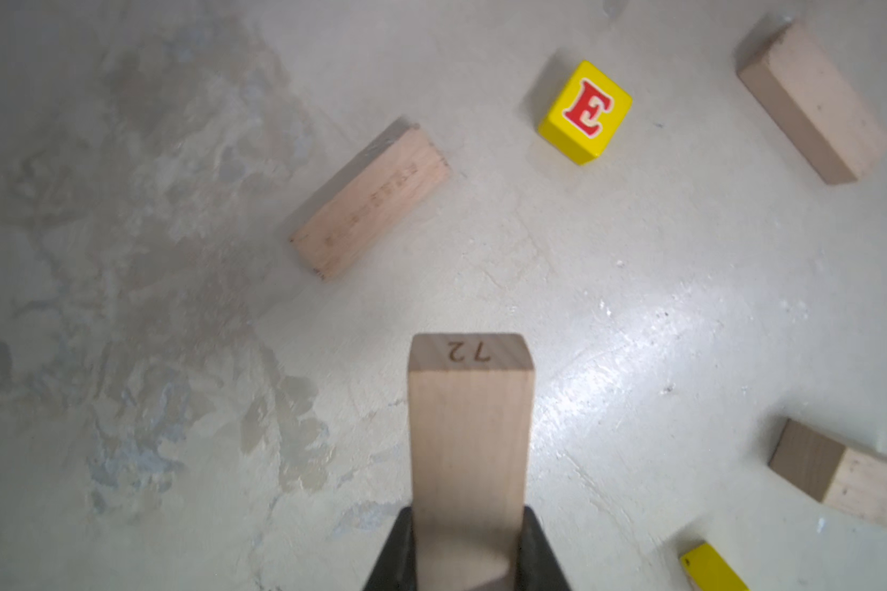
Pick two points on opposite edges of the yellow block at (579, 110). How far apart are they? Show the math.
Physical size: about 2.9 cm
Edge pixels: (558, 96), (613, 133)
Apparent size = sqrt((613 - 558)^2 + (133 - 96)^2) = 66 px
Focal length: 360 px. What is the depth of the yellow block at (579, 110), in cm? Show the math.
Depth = focal length * physical size / apparent size = 360 * 2.9 / 66 = 15.8 cm
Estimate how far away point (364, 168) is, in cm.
15.8
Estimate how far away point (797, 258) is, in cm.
19.0
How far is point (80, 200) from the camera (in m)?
0.167
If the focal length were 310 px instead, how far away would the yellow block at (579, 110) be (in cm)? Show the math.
Depth = focal length * physical size / apparent size = 310 * 2.9 / 66 = 13.6 cm
